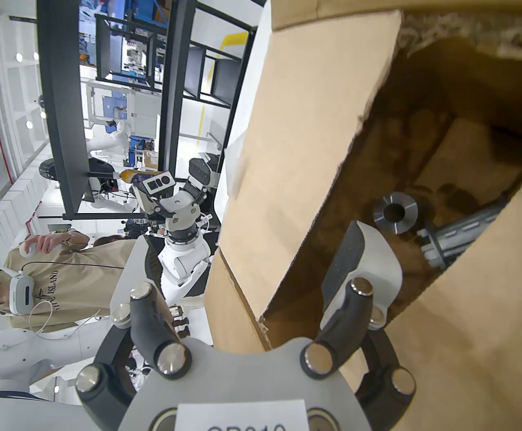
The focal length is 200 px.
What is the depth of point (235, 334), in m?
0.222
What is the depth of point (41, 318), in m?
0.713
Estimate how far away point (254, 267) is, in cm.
18.8
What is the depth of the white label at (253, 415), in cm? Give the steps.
Real size ≈ 3.4 cm
Edge pixels: (177, 415), (306, 415)
Size in pixels = 306 - 177 = 129 px
Distance from the camera = focal length · real size / size in pixels = 200 · 3.4 / 129 = 5.3 cm
